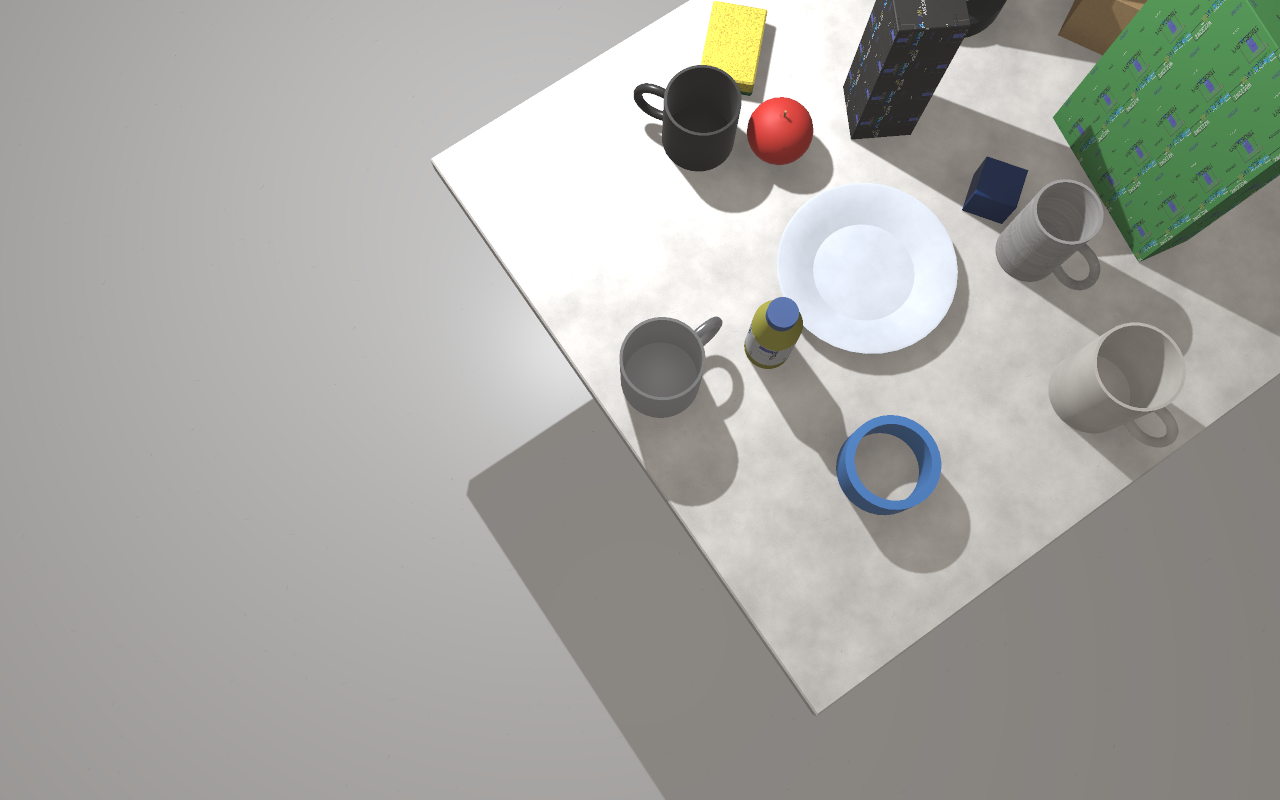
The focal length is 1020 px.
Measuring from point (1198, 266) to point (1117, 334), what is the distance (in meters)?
0.18

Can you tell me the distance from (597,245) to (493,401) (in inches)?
25.01

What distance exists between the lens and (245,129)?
1.78 meters

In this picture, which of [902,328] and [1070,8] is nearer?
[902,328]

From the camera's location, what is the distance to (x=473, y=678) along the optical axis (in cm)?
157.7

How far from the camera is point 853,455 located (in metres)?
0.99

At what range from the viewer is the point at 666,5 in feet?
6.03

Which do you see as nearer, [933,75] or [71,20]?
[933,75]

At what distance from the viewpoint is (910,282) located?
1.08m

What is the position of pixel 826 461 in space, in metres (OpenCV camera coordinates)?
(0.191, 0.063, 1.042)

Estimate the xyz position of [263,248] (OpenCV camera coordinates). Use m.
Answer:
(-0.641, -0.258, 1.732)

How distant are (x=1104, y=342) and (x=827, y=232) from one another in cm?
30.0

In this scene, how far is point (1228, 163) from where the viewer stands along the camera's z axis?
908 millimetres

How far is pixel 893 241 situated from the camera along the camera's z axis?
3.581 feet

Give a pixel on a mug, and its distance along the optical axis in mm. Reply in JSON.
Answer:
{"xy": [664, 364], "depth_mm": 1060}

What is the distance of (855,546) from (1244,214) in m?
0.57

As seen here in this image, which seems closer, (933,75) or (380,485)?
(933,75)

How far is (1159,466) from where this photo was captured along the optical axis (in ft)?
5.43
